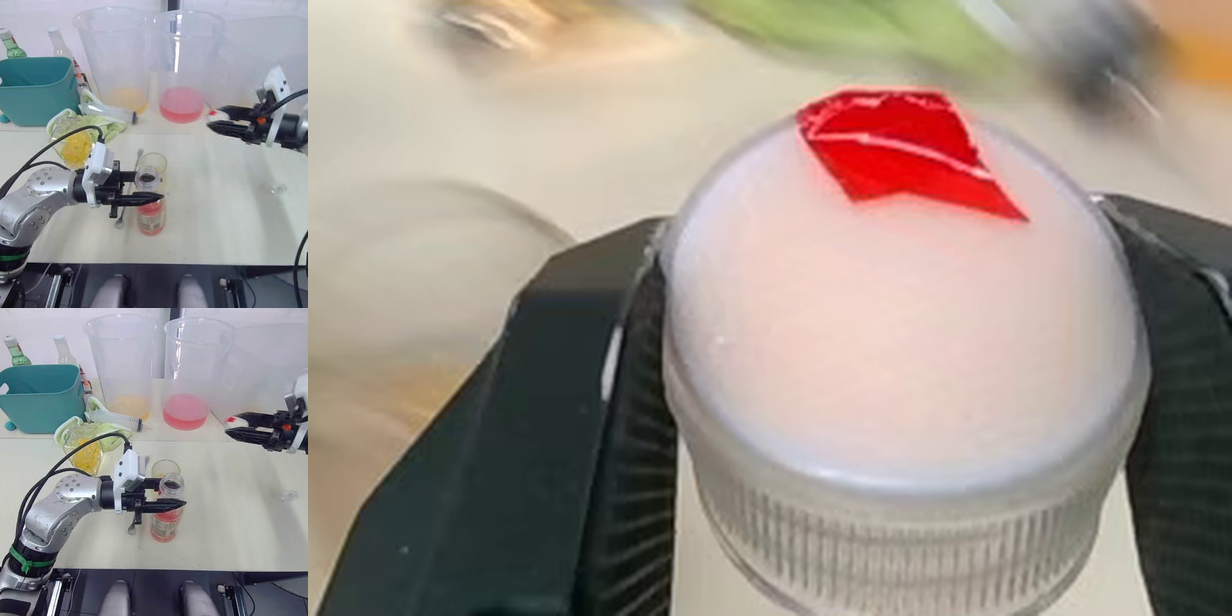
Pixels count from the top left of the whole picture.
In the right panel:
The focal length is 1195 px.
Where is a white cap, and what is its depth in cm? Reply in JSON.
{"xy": [906, 365], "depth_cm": 7.6}
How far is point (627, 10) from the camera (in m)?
0.448
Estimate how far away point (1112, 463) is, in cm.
7.6
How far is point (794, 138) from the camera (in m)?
0.092
